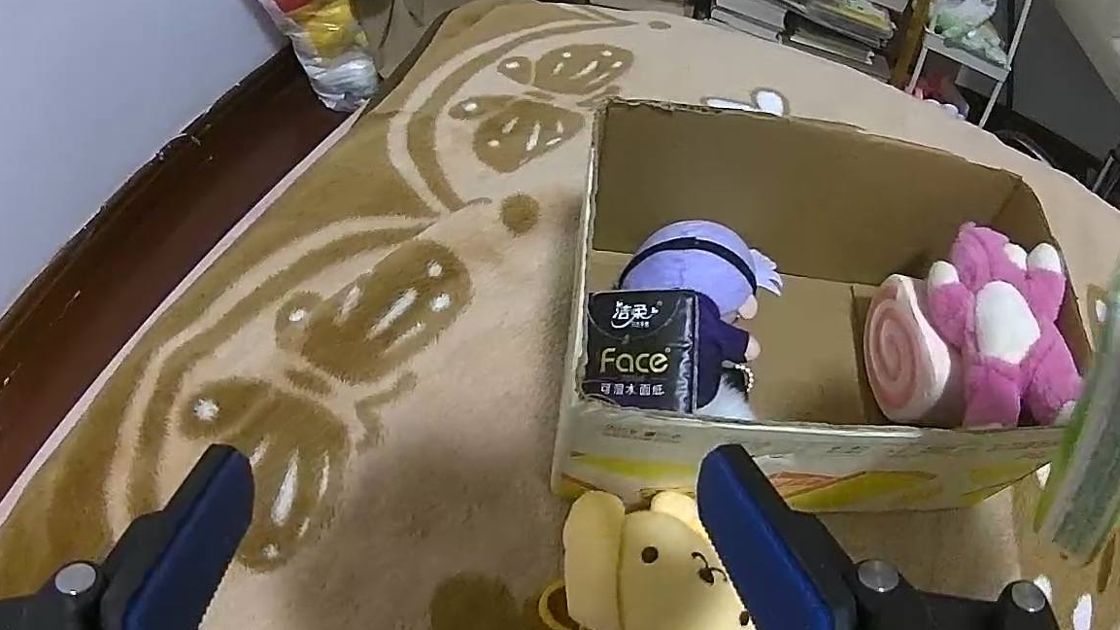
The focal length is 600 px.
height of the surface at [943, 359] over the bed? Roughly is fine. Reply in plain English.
The surface at [943, 359] is 3 inches above the bed.

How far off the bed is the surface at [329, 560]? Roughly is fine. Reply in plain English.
Relative to the bed, the height of the surface at [329, 560] is 0 inches.

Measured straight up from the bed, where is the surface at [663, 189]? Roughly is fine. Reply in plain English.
Relative to the bed, the height of the surface at [663, 189] is 3 inches.

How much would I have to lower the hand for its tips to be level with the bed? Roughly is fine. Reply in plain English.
To bring its tips level with the bed, the hand must descend 6 inches.

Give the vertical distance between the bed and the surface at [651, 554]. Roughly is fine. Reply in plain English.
The surface at [651, 554] is 2 inches above the bed.

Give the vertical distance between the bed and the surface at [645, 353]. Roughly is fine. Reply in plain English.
Measured up from the bed, the surface at [645, 353] is at 3 inches.

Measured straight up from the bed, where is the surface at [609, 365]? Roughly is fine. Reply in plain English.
Measured up from the bed, the surface at [609, 365] is at 3 inches.

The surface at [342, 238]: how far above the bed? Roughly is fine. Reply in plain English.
Measured up from the bed, the surface at [342, 238] is at 0 inches.

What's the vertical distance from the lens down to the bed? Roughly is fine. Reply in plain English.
The lens's height over the bed is 10 inches.

